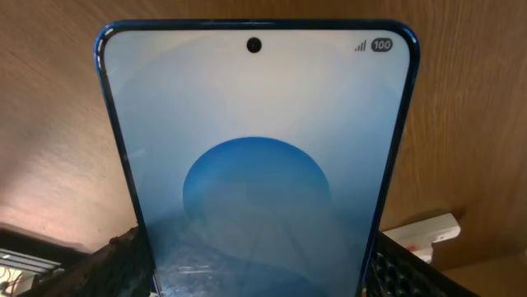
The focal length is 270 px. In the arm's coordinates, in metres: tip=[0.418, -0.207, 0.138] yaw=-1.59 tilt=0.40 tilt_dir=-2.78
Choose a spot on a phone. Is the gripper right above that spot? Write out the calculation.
Phone: pixel (257, 106)
Spot straight below the gripper: (261, 243)
Error right in the image ~ 0.001 m
Error up in the image ~ 0.051 m
Image right, in the arm's axes = (cos(yaw), sin(yaw)) = (cos(-1.59), sin(-1.59)) = (-0.019, -1.000)
Image up, in the arm's axes = (-sin(yaw), cos(yaw)) = (1.000, -0.019)
Move = error right * image right + error up * image up = 0.001 * (-0.019, -1.000) + 0.051 * (1.000, -0.019) = (0.051, -0.002) m
Target = tip + move = (0.418, -0.207) + (0.051, -0.002) = (0.469, -0.209) m
Distance to move = sqrt(0.051**2 + (-0.002)**2) = 0.051 m
Lined up (within 0.02 m)? 0.051 >= 0.02, so no
